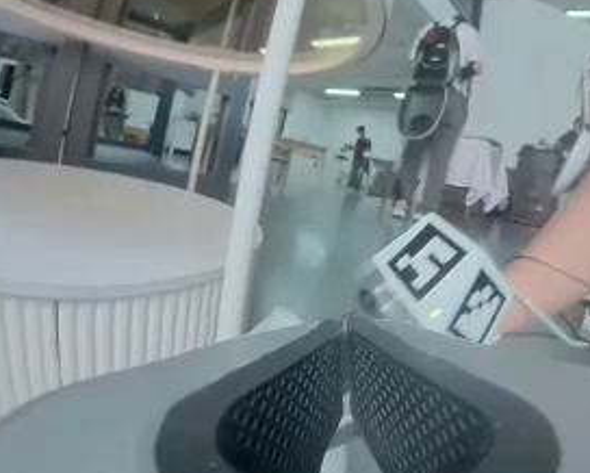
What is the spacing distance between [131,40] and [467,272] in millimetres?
686

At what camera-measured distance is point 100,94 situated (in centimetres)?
60.7

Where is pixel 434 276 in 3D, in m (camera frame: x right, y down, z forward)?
(0.091, 0.029, 0.209)

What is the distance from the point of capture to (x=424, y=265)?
0.728ft

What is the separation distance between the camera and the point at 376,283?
245 mm

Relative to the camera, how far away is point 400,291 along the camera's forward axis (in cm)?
22.4

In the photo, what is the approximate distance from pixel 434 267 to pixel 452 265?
0.044ft

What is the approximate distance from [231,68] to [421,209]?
1920 millimetres

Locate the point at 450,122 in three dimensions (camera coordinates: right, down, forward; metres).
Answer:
(1.059, -0.749, 1.985)

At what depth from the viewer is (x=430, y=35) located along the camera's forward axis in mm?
1906

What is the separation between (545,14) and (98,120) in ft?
19.568

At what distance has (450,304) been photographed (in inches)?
7.89

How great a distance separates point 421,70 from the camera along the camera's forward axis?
6.530 feet

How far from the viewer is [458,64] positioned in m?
1.853

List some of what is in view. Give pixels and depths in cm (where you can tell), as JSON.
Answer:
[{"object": "oval tabletop", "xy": [53, 226]}, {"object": "leg", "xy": [261, 116], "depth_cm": 14.4}]
